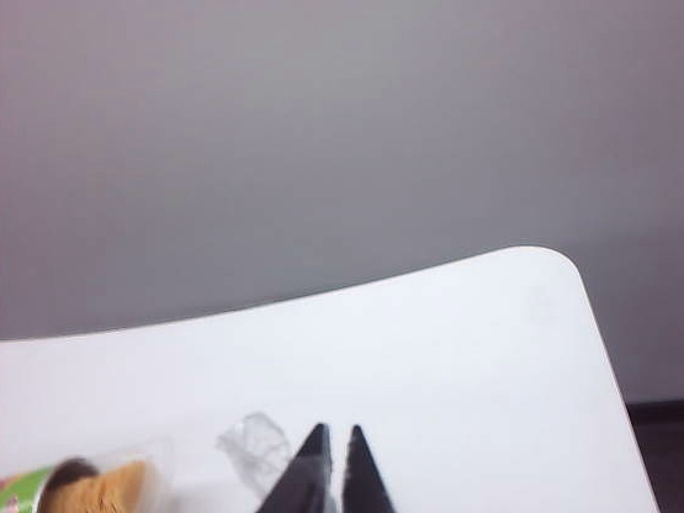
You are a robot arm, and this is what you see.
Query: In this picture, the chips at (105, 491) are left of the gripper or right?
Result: left
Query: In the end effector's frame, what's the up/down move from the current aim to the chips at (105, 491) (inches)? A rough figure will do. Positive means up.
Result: -9
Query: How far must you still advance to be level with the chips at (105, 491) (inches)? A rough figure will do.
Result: 5
